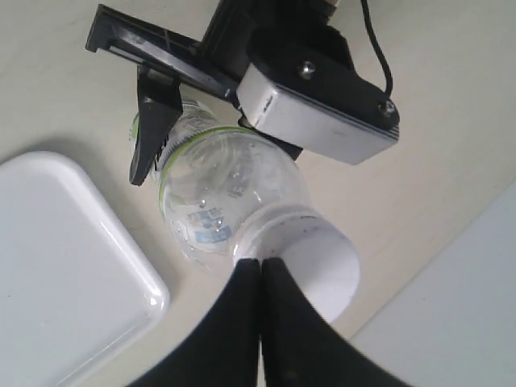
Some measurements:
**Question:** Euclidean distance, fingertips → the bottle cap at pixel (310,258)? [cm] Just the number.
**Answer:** 2

